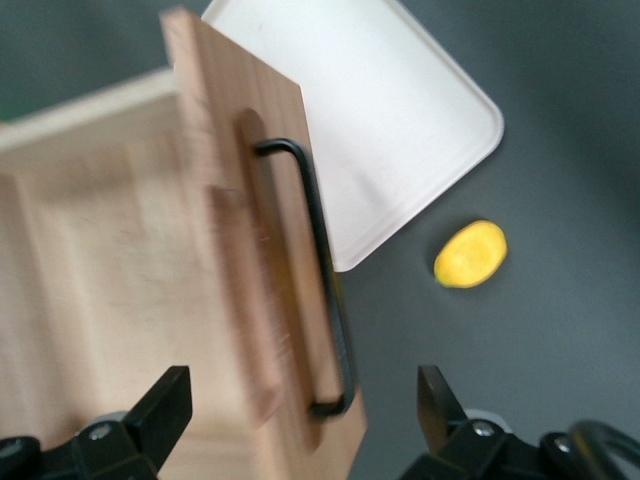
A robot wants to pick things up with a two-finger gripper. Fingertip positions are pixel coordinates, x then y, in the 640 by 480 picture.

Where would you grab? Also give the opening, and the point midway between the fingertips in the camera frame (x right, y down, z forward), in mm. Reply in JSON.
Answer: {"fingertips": [[443, 232], [497, 277]], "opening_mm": 77, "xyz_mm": [167, 16, 440]}

